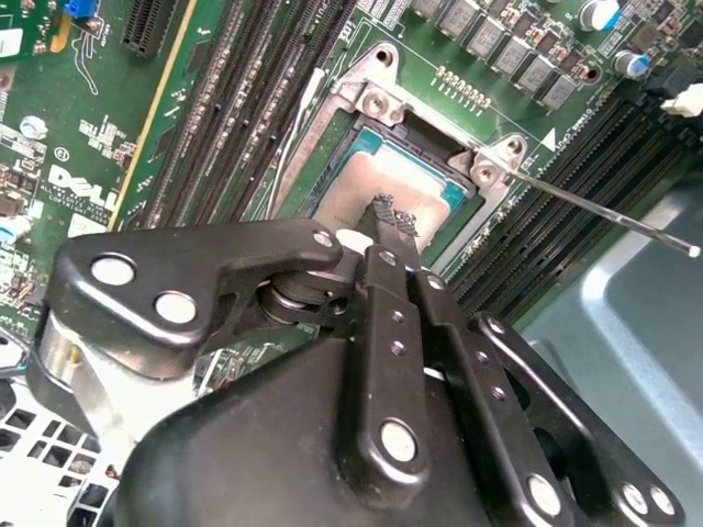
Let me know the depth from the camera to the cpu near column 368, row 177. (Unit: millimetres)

153 millimetres

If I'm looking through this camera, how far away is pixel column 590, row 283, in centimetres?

18.2 centimetres

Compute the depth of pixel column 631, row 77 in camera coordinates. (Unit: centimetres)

13.9 centimetres

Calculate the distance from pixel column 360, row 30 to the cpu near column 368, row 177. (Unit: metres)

0.046 metres

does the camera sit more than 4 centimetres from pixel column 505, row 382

Yes

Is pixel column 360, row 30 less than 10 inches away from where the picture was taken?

Yes

